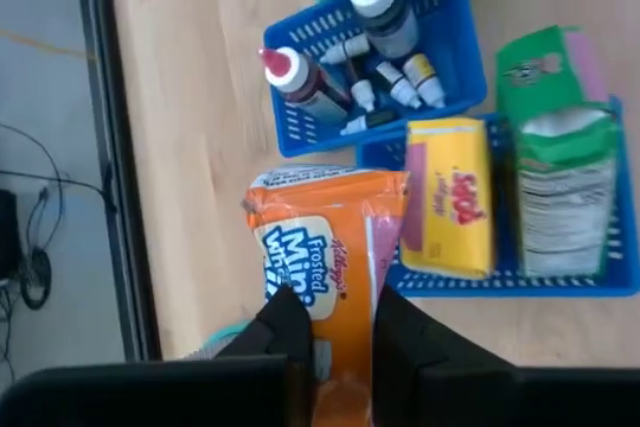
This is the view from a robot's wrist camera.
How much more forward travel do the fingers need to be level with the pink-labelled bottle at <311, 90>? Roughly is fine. 19 centimetres
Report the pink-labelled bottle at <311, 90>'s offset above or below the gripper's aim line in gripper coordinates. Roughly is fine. up by 5 centimetres
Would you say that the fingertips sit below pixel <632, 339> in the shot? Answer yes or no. no
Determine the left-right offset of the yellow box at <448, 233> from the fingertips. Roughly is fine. right by 6 centimetres
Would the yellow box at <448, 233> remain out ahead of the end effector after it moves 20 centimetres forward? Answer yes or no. no
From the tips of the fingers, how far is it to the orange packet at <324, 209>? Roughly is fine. 3 centimetres
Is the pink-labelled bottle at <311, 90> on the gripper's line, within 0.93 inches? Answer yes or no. no
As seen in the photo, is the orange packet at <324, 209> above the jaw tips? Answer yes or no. yes
